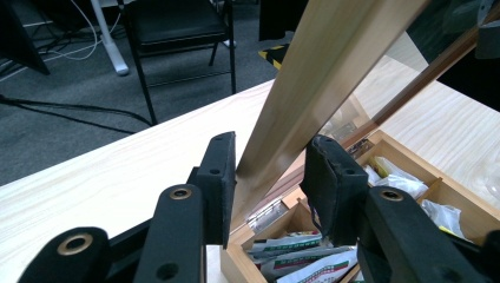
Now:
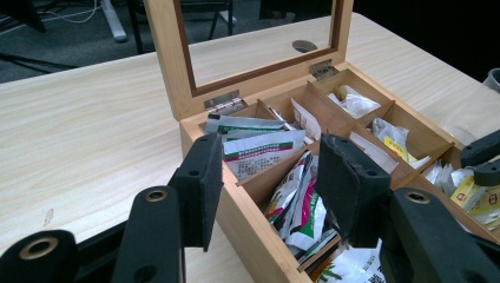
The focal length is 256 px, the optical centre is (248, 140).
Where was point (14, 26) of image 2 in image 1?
[17, 69]
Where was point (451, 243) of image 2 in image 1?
on the gripper
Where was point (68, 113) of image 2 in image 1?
[90, 210]
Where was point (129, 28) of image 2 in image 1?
[130, 61]
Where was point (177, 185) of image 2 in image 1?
on the gripper
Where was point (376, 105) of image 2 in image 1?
[423, 187]
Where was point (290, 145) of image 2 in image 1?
[345, 264]
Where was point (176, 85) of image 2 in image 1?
hidden
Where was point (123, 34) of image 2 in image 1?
[125, 68]
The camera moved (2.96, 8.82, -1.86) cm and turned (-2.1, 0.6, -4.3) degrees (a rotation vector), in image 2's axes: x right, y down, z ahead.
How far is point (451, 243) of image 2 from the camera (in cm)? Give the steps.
In image 1: it moves with the camera, so can't triangulate
Depth by eye ≈ 5.1 cm
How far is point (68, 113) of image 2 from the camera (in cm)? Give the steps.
In image 1: (90, 210)
Lens distortion: small
Without the rotation = (90, 210) rotated by (2.1, -0.6, 4.3) degrees = (83, 188)
Disparity in y = 188 - 113 = 75 px
Pixels from centre = 188 - 140 = 48 px
Depth = (focal length × move down - pixels from centre × move ahead) / disparity = (256 × 8.82 - 48 × (-1.86)) / 75 = (2257.92 - (-89.28)) / 75 = 2347.2 / 75 = 31.3 cm
